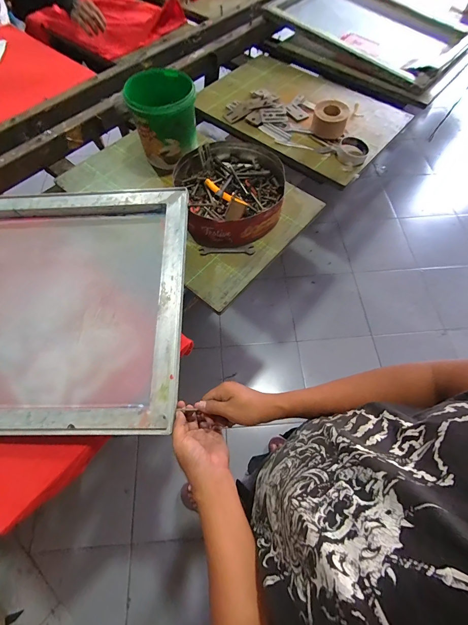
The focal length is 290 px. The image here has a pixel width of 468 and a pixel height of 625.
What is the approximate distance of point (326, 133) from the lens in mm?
826

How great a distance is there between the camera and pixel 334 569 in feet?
0.668

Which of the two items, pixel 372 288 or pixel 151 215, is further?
pixel 372 288

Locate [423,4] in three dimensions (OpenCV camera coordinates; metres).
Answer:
(0.844, -1.369, 1.306)

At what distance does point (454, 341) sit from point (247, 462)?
1238 millimetres

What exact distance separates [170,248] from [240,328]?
97.8 cm

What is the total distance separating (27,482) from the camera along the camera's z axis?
0.451m

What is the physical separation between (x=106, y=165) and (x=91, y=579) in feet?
4.757

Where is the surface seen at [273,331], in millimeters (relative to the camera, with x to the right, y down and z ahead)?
(209, 97, 1539)

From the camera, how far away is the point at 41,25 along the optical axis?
1151 mm

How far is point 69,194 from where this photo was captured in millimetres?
620

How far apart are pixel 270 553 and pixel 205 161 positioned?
763 millimetres

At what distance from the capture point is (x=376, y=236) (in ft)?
6.030

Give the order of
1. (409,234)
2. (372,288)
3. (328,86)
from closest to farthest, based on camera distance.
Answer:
(328,86) → (372,288) → (409,234)

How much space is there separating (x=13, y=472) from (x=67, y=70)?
50.83 inches

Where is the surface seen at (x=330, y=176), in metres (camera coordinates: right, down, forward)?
(0.261, -0.368, 0.792)

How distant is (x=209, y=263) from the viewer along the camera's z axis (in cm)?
63.5

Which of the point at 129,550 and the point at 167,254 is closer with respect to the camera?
the point at 167,254

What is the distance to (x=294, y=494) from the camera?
0.308m

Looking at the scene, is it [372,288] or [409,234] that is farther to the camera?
[409,234]

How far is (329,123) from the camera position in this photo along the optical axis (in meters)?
0.816

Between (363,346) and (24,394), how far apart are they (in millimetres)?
1461

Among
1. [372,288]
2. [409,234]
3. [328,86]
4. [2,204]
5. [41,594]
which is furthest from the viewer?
[409,234]
